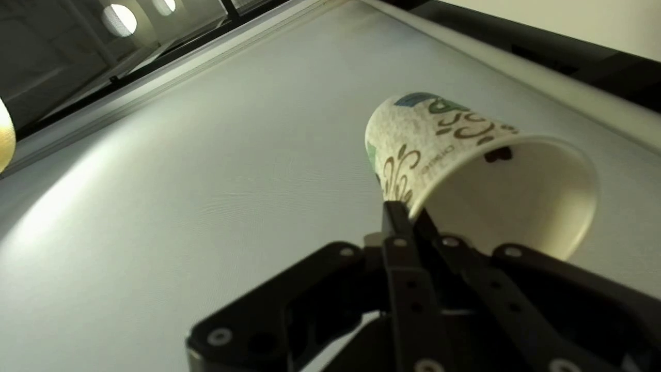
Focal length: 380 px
<question>If I drew a straight line from the cup seen at [418, 134] to the spot at pixel [524, 301], how long would it be? Answer in inches. Round it.</question>
<answer>4</answer>
<question>i need the depth for the spot at pixel [524, 301]
Answer in inches. Round it.</question>
<answer>4</answer>
<question>which is deeper the spot at pixel [148, 213] or the cup seen at [418, 134]</question>
<answer>spot at pixel [148, 213]</answer>
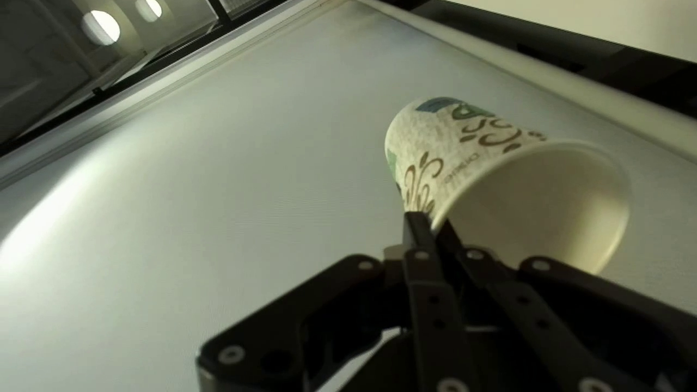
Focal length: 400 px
<question>If I drew a straight line from the spot at pixel [120, 361] to the cup seen at [468, 136], how long would it be? Answer in inches. Round it.</question>
<answer>19</answer>
<question>i need the depth for the cup seen at [468, 136]
Answer in inches. Round it.</question>
<answer>6</answer>
<question>which is deeper the spot at pixel [297, 176] or the spot at pixel [248, 110]</question>
<answer>spot at pixel [248, 110]</answer>
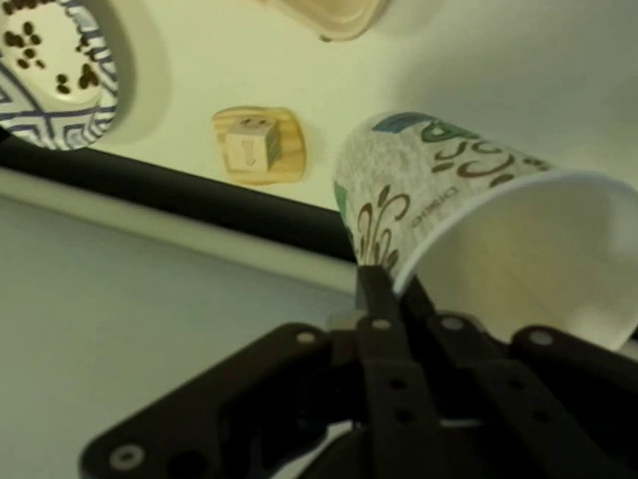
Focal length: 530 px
<question>If I drew a straight line from the wooden slice seen at [290, 153] to the spot at pixel [122, 215], how long would it be? Answer in inches. Round it.</question>
<answer>8</answer>
<question>i need the depth for the spot at pixel [13, 477]
Answer in inches. Round it.</question>
<answer>13</answer>
<question>which is deeper the spot at pixel [535, 147] or the spot at pixel [278, 212]</question>
<answer>spot at pixel [278, 212]</answer>
